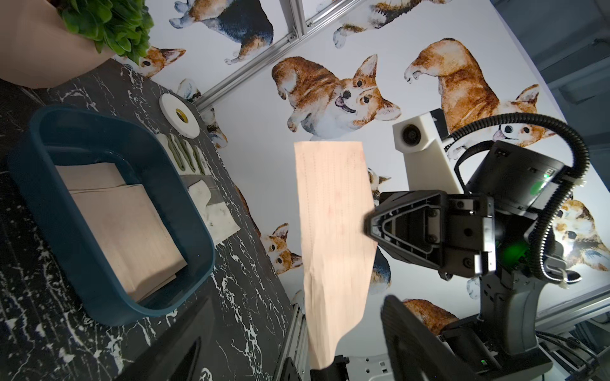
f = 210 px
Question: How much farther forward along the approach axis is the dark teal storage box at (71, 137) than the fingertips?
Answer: In the gripper's forward direction, the gap from the tips to the dark teal storage box measures 197 mm.

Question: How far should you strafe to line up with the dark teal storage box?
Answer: The left-right offset of the dark teal storage box with respect to the end effector is 279 mm to the left.

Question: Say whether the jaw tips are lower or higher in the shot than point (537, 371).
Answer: In the shot, the jaw tips appear higher than point (537, 371).

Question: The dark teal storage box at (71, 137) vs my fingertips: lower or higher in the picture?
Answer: In the picture, the dark teal storage box at (71, 137) appears higher than the fingertips.

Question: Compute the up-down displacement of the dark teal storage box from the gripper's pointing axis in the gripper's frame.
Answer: According to the wrist camera, the dark teal storage box sits relative to the claw's center line at 21 mm up.

